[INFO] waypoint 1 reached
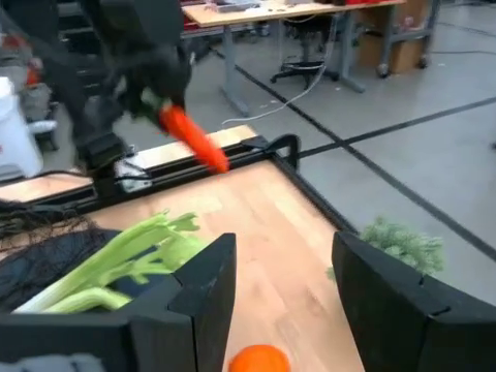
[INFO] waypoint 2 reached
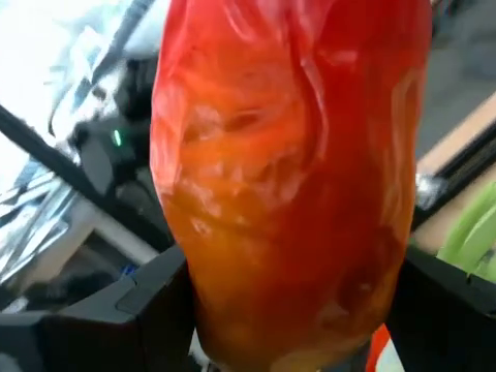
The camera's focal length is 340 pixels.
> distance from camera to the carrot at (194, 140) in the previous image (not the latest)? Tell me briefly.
Roughly 0.5 m from the viewpoint.
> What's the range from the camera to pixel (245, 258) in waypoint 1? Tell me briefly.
The depth is 0.6 m.
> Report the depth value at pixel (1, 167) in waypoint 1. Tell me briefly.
Somewhere near 2.1 m.
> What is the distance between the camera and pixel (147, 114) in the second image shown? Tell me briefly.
0.4 m or so.
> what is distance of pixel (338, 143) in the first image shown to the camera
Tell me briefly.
Somewhere near 2.4 m.
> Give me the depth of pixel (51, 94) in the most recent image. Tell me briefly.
Approximately 3.6 m.
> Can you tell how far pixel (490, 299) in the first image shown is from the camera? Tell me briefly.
About 1.4 m.
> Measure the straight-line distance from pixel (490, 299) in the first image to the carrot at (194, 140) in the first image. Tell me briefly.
Just about 1.6 m.
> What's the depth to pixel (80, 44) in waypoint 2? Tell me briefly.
Maybe 3.5 m.
